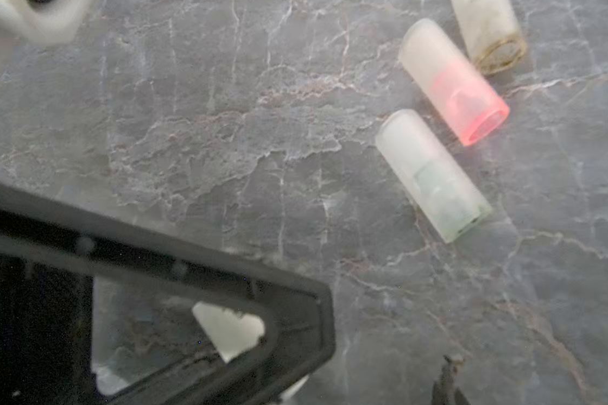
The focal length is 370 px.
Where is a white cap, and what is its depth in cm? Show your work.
Position in the image: (435, 181)
Endpoints: (387, 119), (470, 227)
Size in the image = √((470 − 387)² + (227 − 119)²) = 136 px
True size ≈ 3.6 cm
Distance from the camera = focal length × true size ÷ size in the image = 370 × 3.6 ÷ 136 = 9.8 cm
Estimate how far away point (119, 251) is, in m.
0.064
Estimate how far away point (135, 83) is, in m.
0.155
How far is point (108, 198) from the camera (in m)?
0.144
